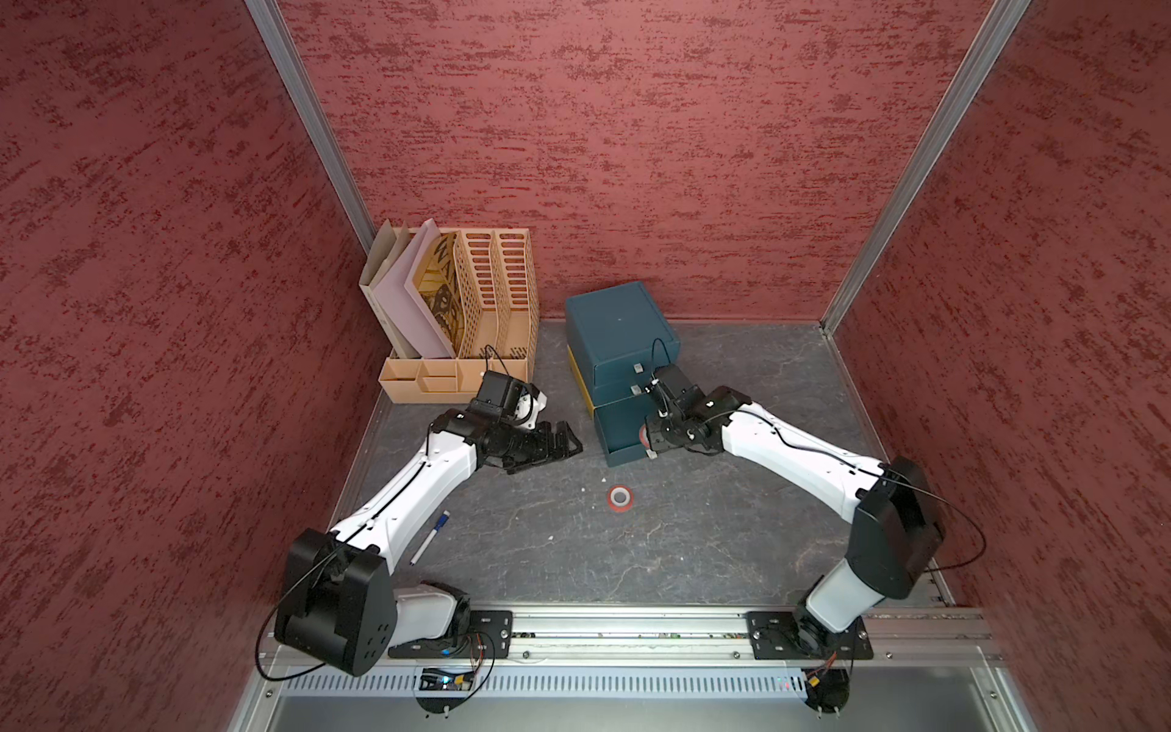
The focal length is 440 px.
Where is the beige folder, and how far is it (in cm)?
(399, 348), 101.0 cm
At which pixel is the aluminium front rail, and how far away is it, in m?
(546, 636), 0.765 m
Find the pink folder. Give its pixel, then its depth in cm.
(416, 337), 100.7 cm
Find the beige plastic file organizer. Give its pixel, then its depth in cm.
(490, 329), 119.5 cm
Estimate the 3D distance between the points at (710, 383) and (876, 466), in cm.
64.8
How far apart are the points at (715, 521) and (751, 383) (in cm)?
38.1
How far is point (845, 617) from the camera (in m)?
0.601
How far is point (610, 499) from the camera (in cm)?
90.5
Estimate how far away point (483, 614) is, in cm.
76.9
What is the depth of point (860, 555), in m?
0.475
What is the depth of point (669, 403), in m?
0.677
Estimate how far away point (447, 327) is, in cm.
103.2
